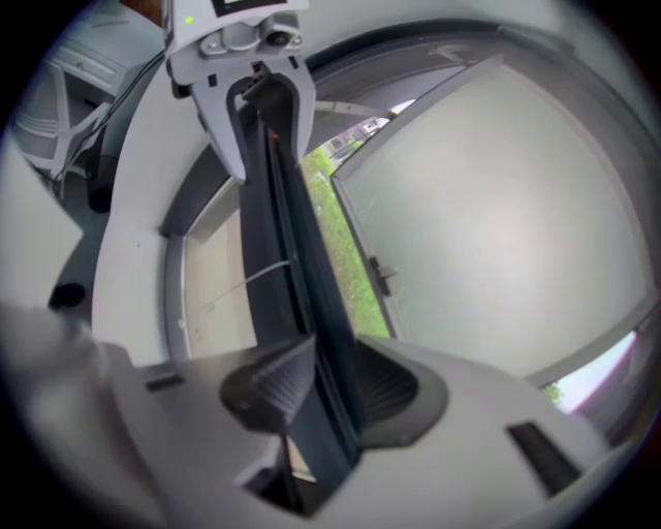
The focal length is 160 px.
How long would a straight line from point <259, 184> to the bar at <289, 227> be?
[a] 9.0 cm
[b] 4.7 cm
[a]
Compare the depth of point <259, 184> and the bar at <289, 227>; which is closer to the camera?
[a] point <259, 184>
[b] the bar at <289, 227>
[b]
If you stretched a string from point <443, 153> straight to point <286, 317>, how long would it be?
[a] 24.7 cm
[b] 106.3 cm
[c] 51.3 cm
[c]
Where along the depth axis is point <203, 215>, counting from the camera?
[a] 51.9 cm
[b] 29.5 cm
[a]
